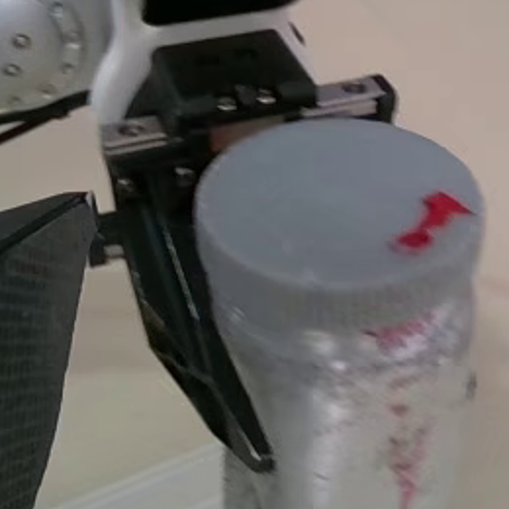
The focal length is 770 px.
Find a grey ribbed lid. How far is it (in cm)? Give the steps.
Location: (310, 210)
Edge pixels: (196, 224), (482, 224)
Size in the image = 482 − 196 = 286 px
Real size ≈ 4.6 cm
Depth = focal length × real size / size in the image = 770 × 4.6 / 286 = 12.4 cm
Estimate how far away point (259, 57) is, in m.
0.19
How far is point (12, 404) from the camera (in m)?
0.07
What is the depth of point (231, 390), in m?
0.14
